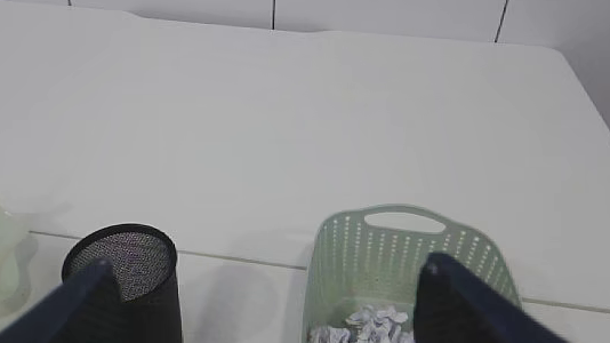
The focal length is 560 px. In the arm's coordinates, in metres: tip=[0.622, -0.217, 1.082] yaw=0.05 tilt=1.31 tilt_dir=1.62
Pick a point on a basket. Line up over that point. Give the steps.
Basket: pixel (404, 232)
Where the gripper would land: below the image
Error right in the image ≈ 0.134 m
Error up in the image ≈ 0.255 m
Image right, in the arm's axes = (cos(yaw), sin(yaw)) = (cos(0.05), sin(0.05)) = (0.999, 0.050)
Image up, in the arm's axes = (-sin(yaw), cos(yaw)) = (-0.050, 0.999)
Move = error right × image right + error up × image up = 0.134 × (0.999, 0.050) + 0.255 × (-0.050, 0.999) = (0.121, 0.261) m
Target = tip + move = (0.622, -0.217) + (0.121, 0.261) = (0.743, 0.044) m
Distance to move = √(0.121² + 0.261²) = 0.288 m
Lined up already (within 0.02 m)? 0.288 ≥ 0.02, so no
